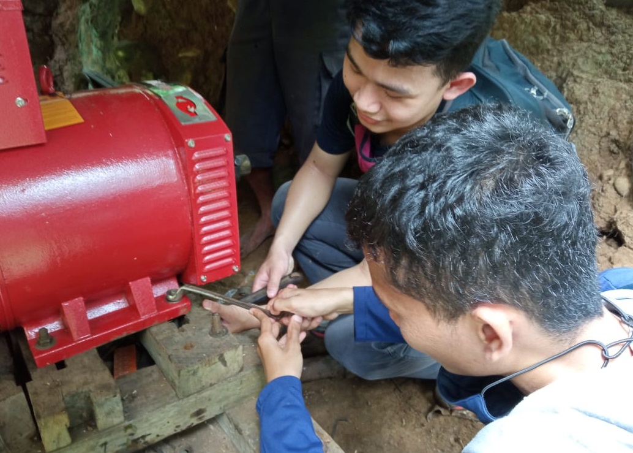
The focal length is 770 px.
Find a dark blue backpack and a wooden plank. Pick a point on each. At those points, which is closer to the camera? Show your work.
Dark blue backpack: at (515, 86), depth ~ 171.8 cm
Wooden plank: at (192, 353), depth ~ 142.1 cm
Comparison: 142.1 < 171.8
Closer to the camera: wooden plank
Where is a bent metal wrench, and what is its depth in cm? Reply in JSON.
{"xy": [218, 298], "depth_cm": 152.7}
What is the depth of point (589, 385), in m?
1.109
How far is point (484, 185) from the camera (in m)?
1.102
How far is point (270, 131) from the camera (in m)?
2.555
